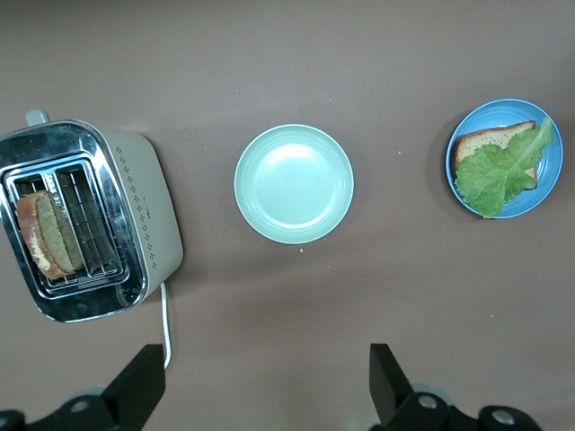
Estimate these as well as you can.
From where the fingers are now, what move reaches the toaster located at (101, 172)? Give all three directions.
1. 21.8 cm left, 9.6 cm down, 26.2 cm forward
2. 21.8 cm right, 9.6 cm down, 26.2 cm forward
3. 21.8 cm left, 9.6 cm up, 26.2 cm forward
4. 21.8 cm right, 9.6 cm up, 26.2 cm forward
3
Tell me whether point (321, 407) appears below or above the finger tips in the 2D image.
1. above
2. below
2
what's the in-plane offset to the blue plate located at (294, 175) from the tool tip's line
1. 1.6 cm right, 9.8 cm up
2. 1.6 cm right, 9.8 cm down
1
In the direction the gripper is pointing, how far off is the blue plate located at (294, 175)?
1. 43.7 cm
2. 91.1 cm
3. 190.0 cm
1
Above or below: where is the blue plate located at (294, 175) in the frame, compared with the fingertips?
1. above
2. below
1
